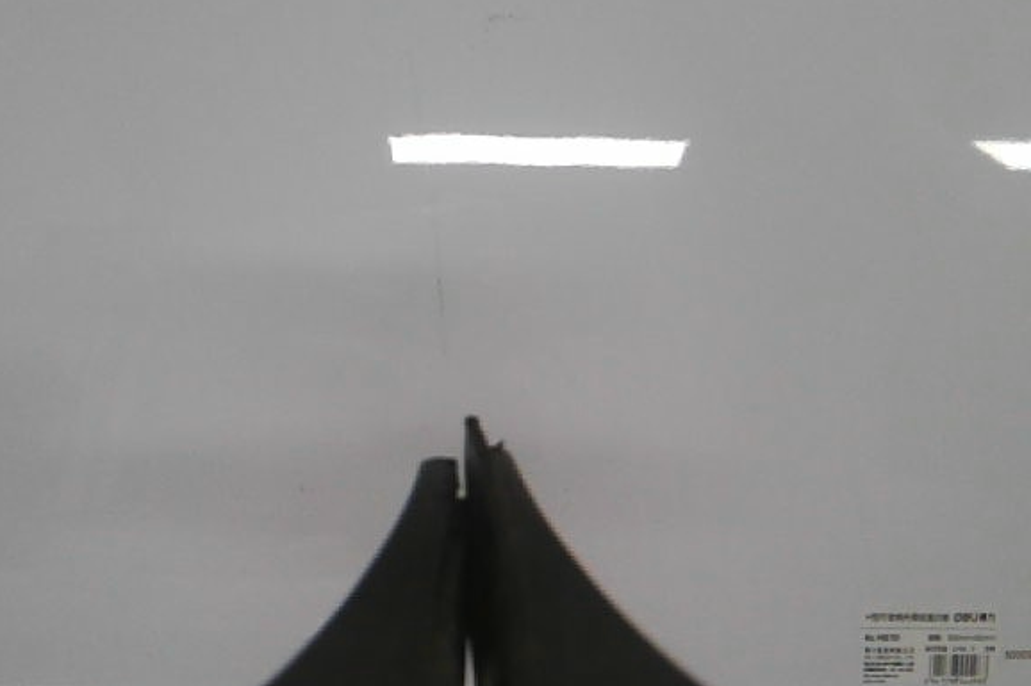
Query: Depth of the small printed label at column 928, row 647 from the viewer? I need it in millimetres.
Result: roughly 326 mm
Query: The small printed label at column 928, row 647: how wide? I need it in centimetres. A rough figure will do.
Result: roughly 3 cm
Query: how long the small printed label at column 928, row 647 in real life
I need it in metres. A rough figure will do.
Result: roughly 0.05 m
